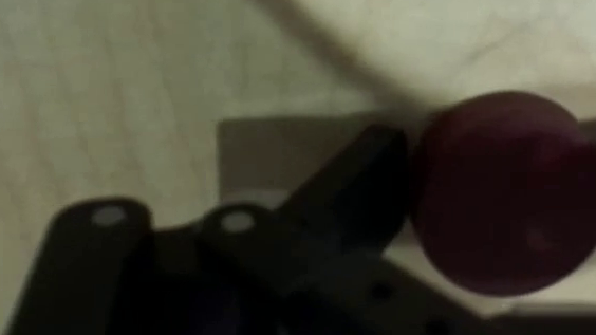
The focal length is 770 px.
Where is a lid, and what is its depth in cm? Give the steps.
Location: (514, 200)
Edges: (511, 92), (511, 296)
Size in the image = 296 - 92 = 204 px
Physical size ≈ 4.0 cm
Distance from the camera = focal length × physical size / size in the image = 770 × 4.0 / 204 = 15.1 cm
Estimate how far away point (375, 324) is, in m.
0.085
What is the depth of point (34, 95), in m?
0.138
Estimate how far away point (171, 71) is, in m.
0.141
